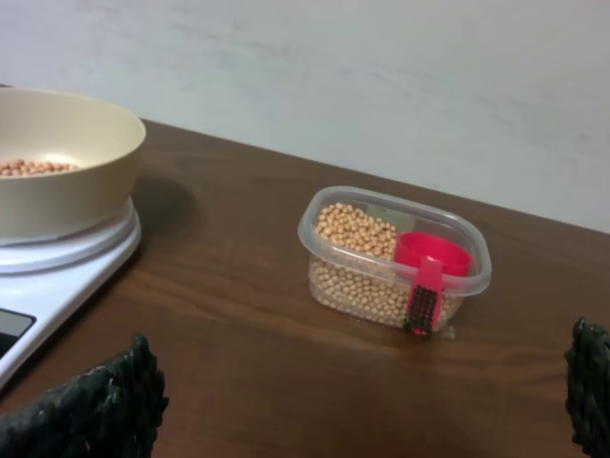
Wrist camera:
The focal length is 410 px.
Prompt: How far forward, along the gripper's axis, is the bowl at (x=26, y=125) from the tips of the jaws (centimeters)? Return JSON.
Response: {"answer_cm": 28.4}

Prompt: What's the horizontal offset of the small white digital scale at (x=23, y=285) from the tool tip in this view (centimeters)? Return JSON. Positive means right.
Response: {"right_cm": -22.4}

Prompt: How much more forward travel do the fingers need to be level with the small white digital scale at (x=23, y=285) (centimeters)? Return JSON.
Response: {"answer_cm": 16.1}

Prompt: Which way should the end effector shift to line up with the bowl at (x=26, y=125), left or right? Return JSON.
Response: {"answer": "left"}

